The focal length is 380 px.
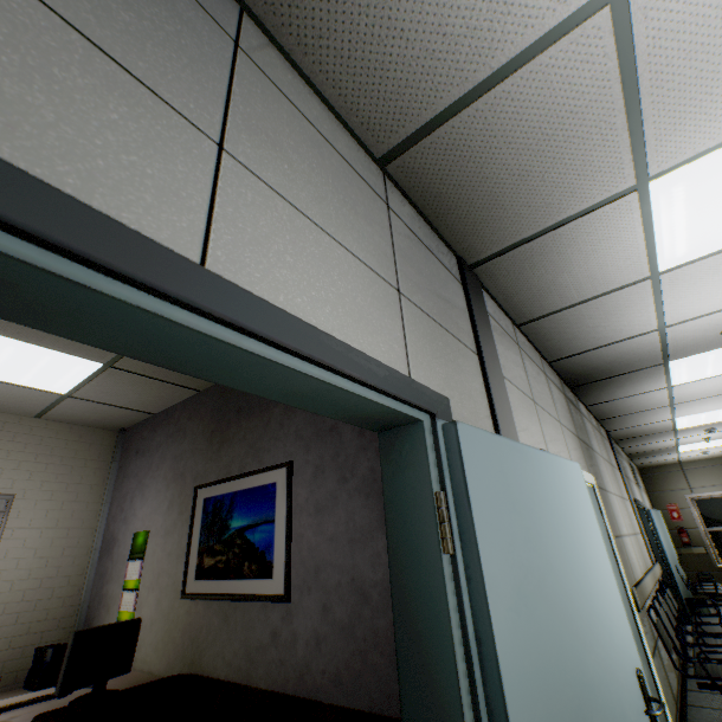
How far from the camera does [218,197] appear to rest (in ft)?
2.93

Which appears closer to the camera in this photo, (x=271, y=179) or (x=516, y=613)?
(x=271, y=179)

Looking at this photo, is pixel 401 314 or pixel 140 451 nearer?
pixel 401 314

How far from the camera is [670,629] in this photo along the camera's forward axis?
419 cm

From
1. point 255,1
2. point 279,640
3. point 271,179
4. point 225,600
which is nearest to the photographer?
point 271,179

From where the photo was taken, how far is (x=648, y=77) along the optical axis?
4.98ft

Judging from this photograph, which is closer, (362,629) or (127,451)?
(362,629)

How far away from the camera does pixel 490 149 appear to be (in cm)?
176

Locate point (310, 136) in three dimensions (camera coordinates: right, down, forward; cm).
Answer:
(-18, -80, 137)

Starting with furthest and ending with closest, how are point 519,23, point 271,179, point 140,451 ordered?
point 140,451
point 519,23
point 271,179

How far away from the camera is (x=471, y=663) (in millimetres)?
1032

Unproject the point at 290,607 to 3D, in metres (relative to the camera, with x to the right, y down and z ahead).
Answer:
(-0.45, 1.58, 2.41)

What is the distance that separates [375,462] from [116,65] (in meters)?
2.09

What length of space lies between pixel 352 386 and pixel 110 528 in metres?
4.75

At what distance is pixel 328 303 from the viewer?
1.11 m

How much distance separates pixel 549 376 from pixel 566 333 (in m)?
0.62

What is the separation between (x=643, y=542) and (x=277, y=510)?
20.1 feet

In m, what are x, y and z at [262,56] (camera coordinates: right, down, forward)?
(-0.33, -1.02, 1.27)

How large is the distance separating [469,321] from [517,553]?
127 centimetres

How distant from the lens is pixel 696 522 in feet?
32.7

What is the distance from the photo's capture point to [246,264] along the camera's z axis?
2.93 feet

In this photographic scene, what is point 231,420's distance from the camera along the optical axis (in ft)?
11.5

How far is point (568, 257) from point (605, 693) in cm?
224
